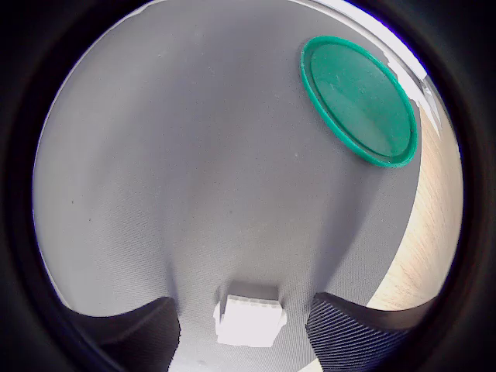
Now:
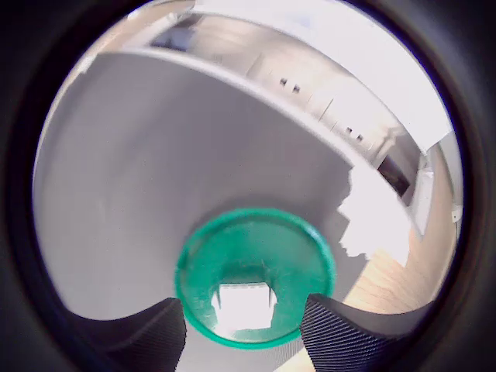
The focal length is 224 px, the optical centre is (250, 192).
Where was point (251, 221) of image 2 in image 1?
[344, 46]
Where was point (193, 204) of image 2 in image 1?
[301, 31]
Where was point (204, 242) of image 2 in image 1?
[318, 47]
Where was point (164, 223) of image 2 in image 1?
[280, 35]
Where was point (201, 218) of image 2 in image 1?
[310, 37]
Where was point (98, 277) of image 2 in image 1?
[160, 98]
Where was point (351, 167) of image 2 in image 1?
[382, 51]
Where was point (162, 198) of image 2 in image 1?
[275, 25]
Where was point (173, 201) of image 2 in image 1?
[285, 27]
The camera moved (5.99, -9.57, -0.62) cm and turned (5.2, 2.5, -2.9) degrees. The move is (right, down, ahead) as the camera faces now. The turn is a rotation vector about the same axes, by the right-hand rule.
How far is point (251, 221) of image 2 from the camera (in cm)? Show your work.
Same point in image 1: (344, 46)
Lens distortion: too large to triangulate
Depth by eye ~ 10.4 cm
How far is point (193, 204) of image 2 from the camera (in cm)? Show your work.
Same point in image 1: (301, 31)
Lens distortion: too large to triangulate
Depth by eye ~ 10.4 cm
